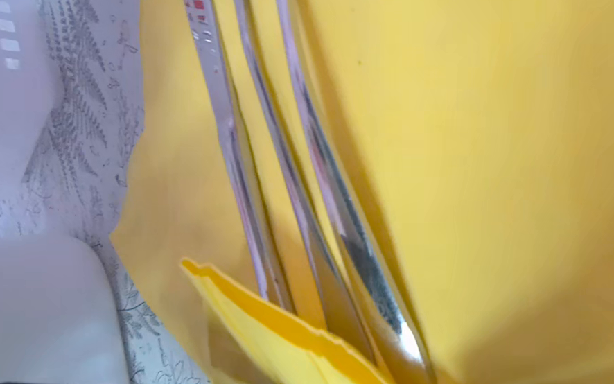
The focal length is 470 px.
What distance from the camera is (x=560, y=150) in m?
0.070

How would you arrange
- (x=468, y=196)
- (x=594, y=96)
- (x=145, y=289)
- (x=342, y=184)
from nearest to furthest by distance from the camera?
(x=594, y=96), (x=468, y=196), (x=342, y=184), (x=145, y=289)

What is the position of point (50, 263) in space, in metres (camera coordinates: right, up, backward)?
(-0.130, -0.037, -0.298)

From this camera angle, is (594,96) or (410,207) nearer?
(594,96)

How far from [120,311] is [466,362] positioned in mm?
254

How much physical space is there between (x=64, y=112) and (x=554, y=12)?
1.059 ft

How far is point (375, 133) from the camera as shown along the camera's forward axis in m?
0.106

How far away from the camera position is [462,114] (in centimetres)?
8.5

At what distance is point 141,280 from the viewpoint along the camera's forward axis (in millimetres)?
236

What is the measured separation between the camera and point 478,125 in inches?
3.25

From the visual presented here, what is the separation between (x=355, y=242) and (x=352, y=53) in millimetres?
41

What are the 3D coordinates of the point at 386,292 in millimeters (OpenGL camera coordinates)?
(19, -22, -107)

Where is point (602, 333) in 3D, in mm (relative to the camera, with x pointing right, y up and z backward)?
(49, -22, -67)

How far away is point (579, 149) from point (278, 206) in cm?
9.5

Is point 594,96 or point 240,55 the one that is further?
point 240,55

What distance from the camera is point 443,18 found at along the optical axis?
0.086 m

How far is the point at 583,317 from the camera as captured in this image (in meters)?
0.070

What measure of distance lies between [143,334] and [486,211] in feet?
0.777

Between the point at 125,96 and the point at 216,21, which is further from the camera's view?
the point at 125,96

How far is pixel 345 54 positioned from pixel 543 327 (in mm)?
72

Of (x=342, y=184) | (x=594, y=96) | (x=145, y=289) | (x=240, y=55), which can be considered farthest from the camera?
(x=145, y=289)

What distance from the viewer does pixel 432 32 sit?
8.9cm

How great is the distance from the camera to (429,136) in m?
0.093
